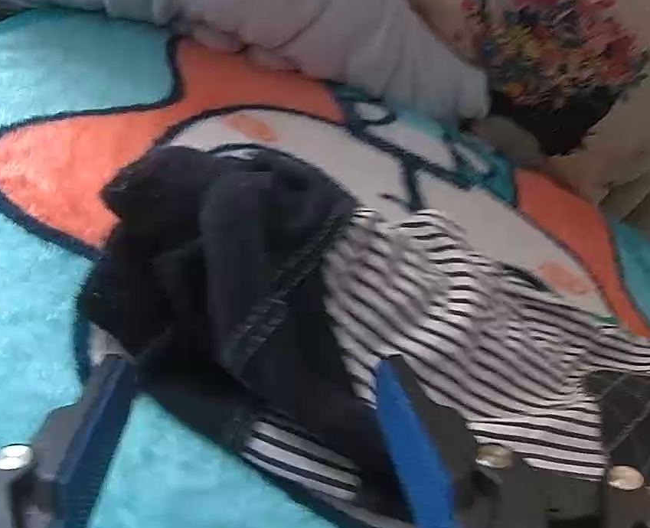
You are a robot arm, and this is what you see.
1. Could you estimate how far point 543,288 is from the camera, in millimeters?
292 mm
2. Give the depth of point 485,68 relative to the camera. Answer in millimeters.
343 mm
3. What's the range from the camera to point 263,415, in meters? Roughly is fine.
0.15 m
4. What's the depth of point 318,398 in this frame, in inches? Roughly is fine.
6 in
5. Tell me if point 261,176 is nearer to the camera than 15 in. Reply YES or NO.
YES
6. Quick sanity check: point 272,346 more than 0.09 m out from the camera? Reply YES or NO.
YES
